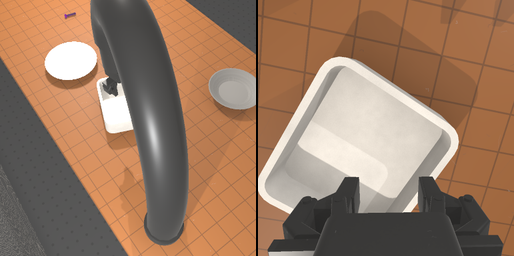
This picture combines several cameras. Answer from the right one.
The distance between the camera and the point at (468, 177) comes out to 275 millimeters.
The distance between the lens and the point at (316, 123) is 262 millimeters.
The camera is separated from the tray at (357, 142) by 266 millimeters.
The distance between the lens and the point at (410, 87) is 251 millimeters.
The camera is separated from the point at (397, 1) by 231 millimeters.
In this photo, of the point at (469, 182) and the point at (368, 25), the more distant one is the point at (469, 182).
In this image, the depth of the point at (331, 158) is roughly 272 millimeters.
